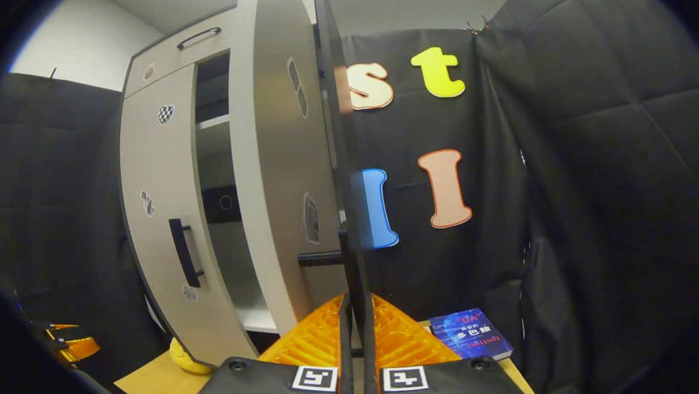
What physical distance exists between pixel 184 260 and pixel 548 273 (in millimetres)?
1100

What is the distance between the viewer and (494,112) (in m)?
0.833

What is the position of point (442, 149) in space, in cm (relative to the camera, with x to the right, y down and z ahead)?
(34.2, -19.6, 87.6)

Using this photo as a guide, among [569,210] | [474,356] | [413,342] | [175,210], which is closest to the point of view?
[413,342]

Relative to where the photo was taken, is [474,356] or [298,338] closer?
[298,338]

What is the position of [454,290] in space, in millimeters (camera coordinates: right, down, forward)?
(431, 447, 928)

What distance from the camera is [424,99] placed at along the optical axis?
0.864 meters

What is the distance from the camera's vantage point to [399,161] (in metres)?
0.881

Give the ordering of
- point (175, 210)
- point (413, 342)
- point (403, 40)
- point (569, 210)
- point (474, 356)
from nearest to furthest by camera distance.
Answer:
1. point (413, 342)
2. point (175, 210)
3. point (474, 356)
4. point (569, 210)
5. point (403, 40)

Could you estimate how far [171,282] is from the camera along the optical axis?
40.9 centimetres

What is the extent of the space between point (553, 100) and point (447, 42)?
0.580 metres

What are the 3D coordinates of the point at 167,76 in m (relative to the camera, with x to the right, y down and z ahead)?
(-0.382, -0.276, 0.366)

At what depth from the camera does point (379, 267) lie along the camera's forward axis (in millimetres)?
917

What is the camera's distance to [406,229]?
2.960 feet

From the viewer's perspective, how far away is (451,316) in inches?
26.86

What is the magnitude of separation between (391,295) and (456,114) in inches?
33.17

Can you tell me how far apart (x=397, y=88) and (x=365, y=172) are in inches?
15.35

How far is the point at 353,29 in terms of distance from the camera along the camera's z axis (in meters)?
0.866

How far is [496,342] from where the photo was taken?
477 millimetres

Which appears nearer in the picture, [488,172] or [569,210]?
[569,210]

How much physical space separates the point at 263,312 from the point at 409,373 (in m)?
0.547

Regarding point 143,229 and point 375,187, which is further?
point 375,187

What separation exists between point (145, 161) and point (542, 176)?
110.3 centimetres
